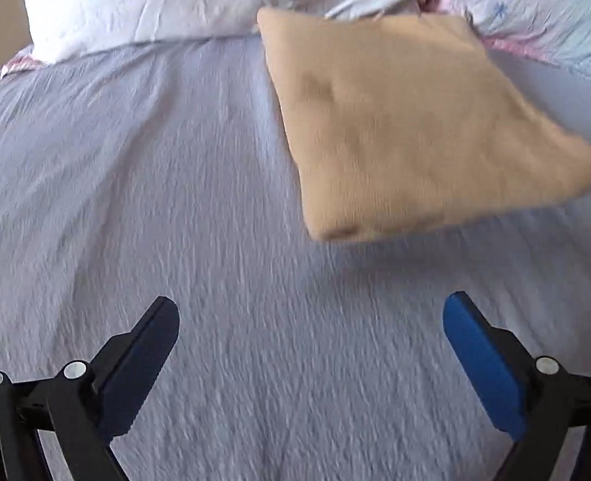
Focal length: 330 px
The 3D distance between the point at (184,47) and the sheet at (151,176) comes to one hundred ninety-six millimetres.
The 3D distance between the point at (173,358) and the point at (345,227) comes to ninety-two millimetres.
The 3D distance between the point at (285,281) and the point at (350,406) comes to sixty-three millimetres.
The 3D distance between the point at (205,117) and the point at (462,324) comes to two hundred ten millimetres.
